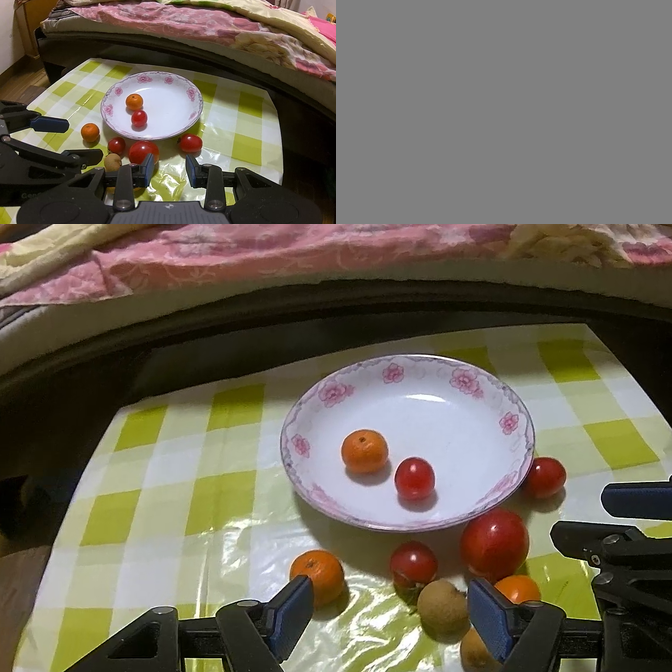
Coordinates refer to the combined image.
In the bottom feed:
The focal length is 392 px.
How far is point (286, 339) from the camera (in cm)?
35.3
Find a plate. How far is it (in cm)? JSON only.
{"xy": [438, 429], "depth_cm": 30.5}
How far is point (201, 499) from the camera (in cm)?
27.8
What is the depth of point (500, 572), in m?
0.21
